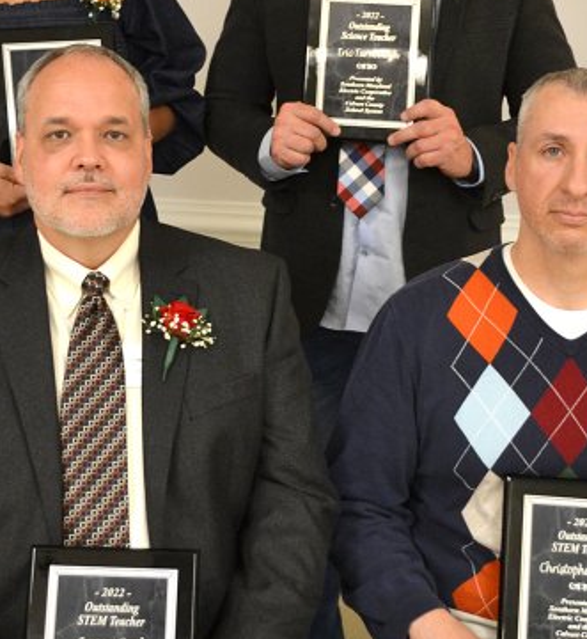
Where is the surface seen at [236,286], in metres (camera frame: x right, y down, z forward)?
(-0.10, -0.06, 2.78)

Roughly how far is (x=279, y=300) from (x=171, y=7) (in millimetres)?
1167

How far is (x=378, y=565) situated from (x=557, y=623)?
1.09ft

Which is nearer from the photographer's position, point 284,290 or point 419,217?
point 284,290

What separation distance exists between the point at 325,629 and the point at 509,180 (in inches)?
53.6

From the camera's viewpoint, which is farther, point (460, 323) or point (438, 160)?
point (438, 160)

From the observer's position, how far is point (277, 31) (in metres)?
3.61

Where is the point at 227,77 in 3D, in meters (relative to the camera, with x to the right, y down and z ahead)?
(-0.16, -0.60, 3.70)

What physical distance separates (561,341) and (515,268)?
6.7 inches

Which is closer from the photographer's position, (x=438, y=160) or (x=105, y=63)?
(x=105, y=63)

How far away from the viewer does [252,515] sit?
2750 mm

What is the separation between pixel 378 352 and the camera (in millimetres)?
2815

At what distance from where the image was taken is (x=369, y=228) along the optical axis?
3.56 meters

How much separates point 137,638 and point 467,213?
4.84 ft

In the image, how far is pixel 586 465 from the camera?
106 inches

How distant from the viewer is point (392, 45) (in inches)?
129

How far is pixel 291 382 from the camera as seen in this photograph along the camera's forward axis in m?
2.76

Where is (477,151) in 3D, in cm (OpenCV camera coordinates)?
(42, -38, 340)

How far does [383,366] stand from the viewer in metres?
2.80

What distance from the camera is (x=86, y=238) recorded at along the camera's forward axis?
274 centimetres

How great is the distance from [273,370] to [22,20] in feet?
3.59
